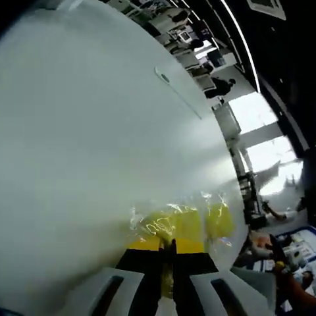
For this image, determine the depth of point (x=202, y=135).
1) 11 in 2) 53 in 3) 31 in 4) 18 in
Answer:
4
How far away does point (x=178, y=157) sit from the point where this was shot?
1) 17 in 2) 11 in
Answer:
2
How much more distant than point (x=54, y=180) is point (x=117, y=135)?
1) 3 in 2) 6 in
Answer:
1
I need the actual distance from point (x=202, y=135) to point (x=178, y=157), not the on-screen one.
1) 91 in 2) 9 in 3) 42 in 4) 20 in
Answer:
2
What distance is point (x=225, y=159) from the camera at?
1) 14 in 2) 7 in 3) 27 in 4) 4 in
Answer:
3
